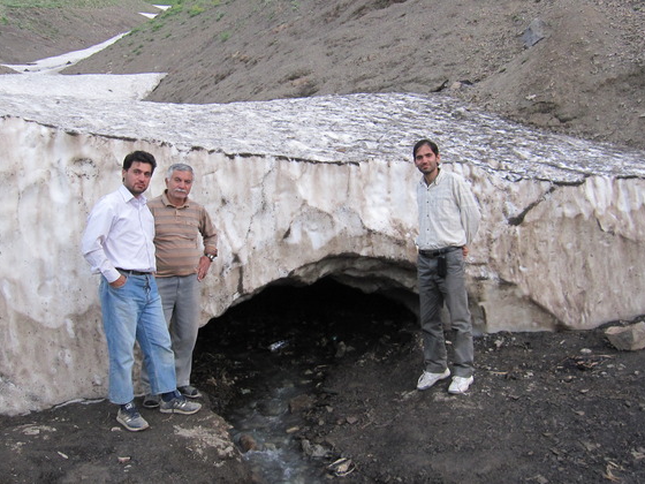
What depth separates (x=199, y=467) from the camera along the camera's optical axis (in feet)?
12.0

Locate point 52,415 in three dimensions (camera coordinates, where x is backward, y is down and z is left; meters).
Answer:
(-3.94, 1.08, 1.68)

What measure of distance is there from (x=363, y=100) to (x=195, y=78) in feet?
30.5

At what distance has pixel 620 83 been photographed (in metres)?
7.17

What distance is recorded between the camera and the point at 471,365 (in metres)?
4.41

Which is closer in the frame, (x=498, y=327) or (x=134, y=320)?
(x=134, y=320)

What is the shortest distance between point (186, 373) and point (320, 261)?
1.37 metres

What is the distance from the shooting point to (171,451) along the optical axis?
3691mm

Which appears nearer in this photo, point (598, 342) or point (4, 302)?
point (4, 302)

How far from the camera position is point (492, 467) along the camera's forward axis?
3.76 m

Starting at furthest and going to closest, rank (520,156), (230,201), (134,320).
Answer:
(520,156)
(230,201)
(134,320)

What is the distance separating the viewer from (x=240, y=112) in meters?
6.51

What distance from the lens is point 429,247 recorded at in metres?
4.21

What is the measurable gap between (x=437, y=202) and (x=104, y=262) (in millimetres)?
2090

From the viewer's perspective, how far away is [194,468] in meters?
3.65

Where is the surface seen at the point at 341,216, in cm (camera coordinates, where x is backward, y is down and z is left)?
(-495, -20, -14)

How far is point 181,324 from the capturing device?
4.15 meters

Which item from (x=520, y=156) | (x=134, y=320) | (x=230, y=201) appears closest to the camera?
(x=134, y=320)

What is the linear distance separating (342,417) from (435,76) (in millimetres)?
5632

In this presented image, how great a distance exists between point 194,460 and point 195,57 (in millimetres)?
16563

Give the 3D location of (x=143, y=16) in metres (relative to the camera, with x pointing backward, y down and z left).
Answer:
(-41.91, -14.83, 11.80)

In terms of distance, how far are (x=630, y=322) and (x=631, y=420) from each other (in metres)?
1.47

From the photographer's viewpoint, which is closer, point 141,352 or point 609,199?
point 141,352
